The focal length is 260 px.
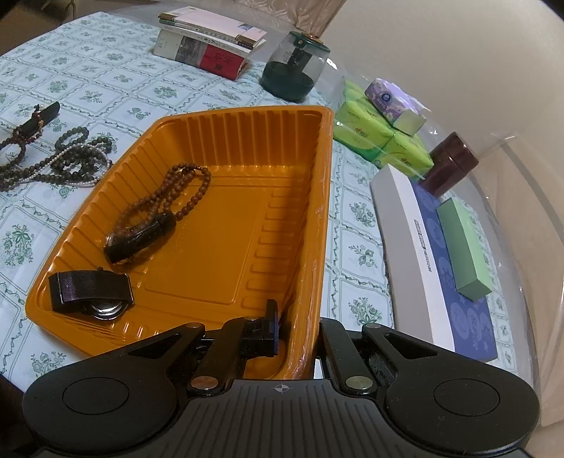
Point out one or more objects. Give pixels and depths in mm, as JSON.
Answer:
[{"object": "book spines", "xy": [208, 53], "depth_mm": 439}, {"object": "purple tissue pack", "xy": [387, 98], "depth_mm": 494}, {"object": "orange tray", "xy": [225, 141], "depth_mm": 270}, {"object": "white box", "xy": [409, 225], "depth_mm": 362}]

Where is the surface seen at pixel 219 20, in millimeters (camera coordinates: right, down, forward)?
(-144, -520, 437)

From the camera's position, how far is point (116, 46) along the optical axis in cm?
38.8

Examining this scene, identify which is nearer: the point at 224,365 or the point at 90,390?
the point at 90,390

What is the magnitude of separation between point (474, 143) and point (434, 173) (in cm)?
112.4

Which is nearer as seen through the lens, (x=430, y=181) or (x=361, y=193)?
(x=361, y=193)

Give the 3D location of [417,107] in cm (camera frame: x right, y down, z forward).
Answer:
(30.4, -30.5, 47.7)

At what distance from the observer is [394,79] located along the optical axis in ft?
3.564

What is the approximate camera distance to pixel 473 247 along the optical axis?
369 mm

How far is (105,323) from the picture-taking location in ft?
0.550

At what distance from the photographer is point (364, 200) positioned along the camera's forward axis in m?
0.432

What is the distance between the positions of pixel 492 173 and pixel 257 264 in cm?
162.3

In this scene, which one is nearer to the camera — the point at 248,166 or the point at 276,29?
the point at 248,166

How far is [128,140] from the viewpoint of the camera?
0.282m

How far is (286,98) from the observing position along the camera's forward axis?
52.4 cm

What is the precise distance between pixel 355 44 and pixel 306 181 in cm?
123.5

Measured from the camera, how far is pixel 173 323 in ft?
0.581

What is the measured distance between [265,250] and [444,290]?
0.943ft
